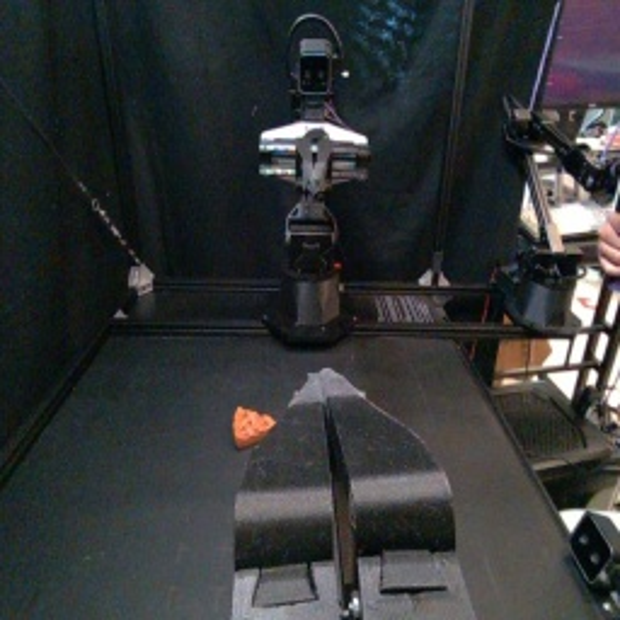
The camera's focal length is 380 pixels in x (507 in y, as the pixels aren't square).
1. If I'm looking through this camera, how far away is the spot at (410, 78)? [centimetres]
95
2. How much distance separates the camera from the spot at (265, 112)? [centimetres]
97
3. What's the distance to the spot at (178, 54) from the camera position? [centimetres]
93
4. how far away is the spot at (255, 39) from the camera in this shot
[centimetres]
92
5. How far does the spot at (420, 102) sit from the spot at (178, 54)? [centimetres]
61
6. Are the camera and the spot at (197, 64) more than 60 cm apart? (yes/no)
Yes.
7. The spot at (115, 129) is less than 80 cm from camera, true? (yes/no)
No.
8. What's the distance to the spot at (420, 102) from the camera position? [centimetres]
96
